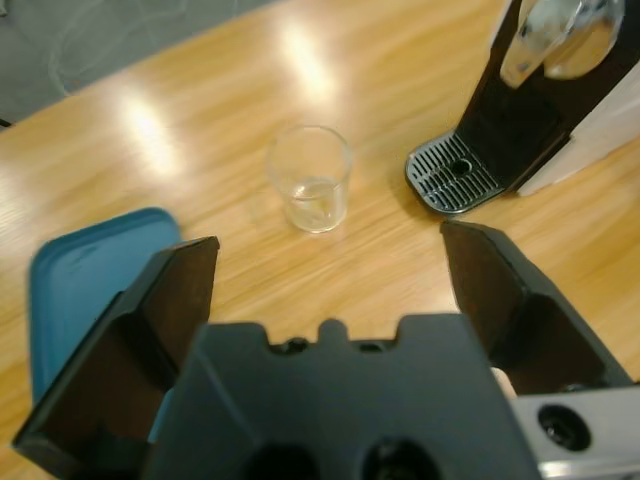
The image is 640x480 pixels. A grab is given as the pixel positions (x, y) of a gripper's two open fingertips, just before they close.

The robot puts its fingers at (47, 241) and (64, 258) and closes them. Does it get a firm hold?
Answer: Yes

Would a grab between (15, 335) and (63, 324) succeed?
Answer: No

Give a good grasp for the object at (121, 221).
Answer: [[77, 220], [82, 254]]

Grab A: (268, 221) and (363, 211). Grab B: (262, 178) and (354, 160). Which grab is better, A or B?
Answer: B

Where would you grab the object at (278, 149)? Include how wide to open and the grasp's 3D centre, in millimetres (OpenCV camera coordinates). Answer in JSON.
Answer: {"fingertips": [[262, 185], [357, 166]], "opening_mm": 90, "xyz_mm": [-15, -77, 277]}

